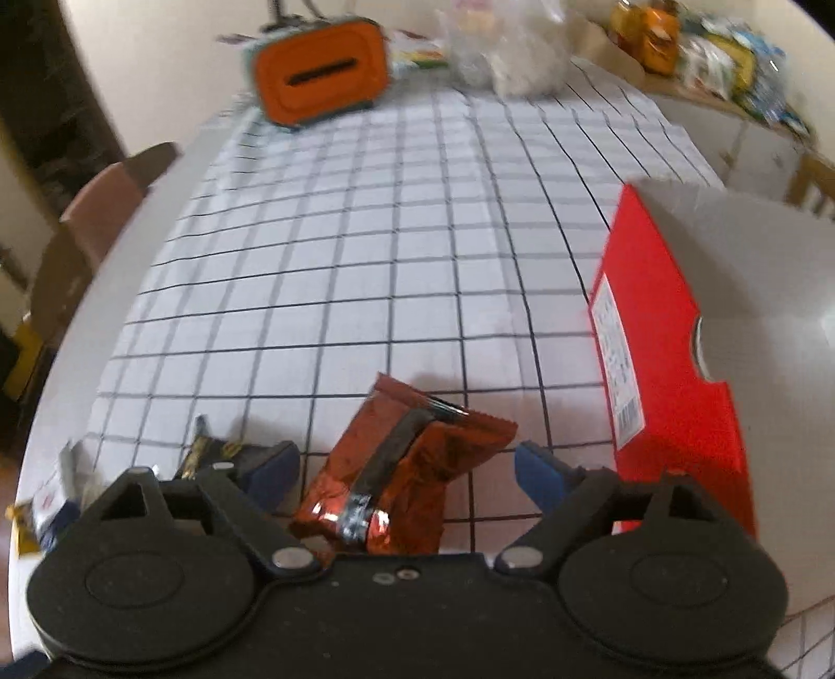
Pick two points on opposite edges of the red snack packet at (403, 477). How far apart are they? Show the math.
True span ≈ 5.8 cm
Endpoints: (340, 439), (444, 503)
Span in the image = √((444 − 340)² + (503 − 439)²) = 122 px
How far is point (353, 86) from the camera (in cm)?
43.7
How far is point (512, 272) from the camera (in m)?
0.280
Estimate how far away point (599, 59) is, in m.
0.552
